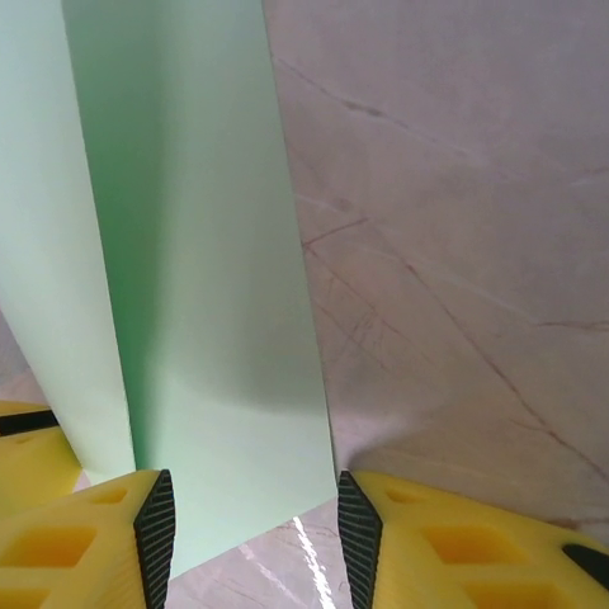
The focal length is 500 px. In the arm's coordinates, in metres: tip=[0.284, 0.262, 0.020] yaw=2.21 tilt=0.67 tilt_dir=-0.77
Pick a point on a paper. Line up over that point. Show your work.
Paper: pixel (211, 311)
Where the gripper would land: (288, 459)
Error right in the image: about -0.017 m
Error up in the image: about 0.030 m
Image right, in the arm's axes = (cos(yaw), sin(yaw)) = (cos(2.21), sin(2.21)) = (-0.597, 0.803)
Image up, in the arm's axes = (-sin(yaw), cos(yaw)) = (-0.803, -0.597)
Move = error right * image right + error up * image up = -0.017 * (-0.597, 0.803) + 0.030 * (-0.803, -0.597) = (-0.014, -0.032) m
New position = tip + move = (0.284, 0.262) + (-0.014, -0.032) = (0.270, 0.230) m
Distance to move = sqrt((-0.014)^2 + (-0.032)^2) = 0.035 m
Lined up to begin with (within 0.02 m)? 0.035 >= 0.02, so no
